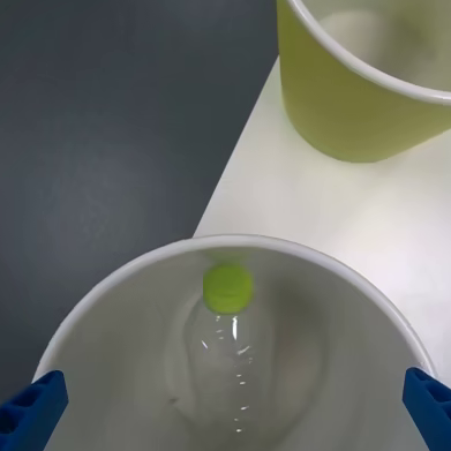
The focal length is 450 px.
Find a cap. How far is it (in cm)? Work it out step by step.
Location: (228, 286)
Edge pixels: (203, 288), (253, 288)
Size in the image = 253 - 203 = 50 px
Real size ≈ 3.1 cm
Distance = focal length * real size / size in the image = 450 * 3.1 / 50 = 27.9 cm
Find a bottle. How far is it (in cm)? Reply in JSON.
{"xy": [232, 367], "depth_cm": 38.9}
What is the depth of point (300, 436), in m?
0.37
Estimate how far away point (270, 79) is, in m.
0.46
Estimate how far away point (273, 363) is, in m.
0.40
